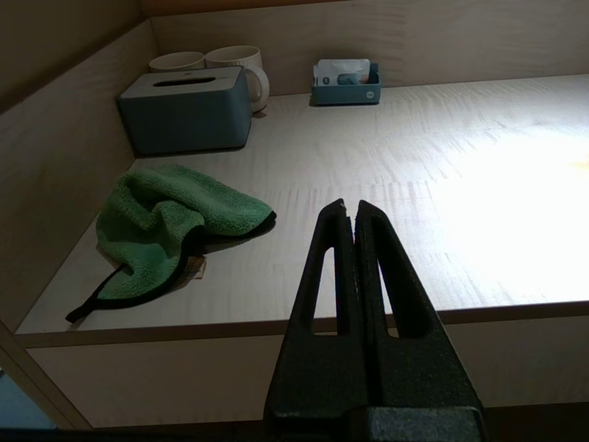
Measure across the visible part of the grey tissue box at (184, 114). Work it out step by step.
True size ≈ 12.2 cm
Opposite edges: (181, 71), (188, 151)
Size in the image = √((188 - 181)² + (151 - 71)²) = 80 px
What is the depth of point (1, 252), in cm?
33.4
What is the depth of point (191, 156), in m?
0.584
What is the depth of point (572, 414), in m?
0.428
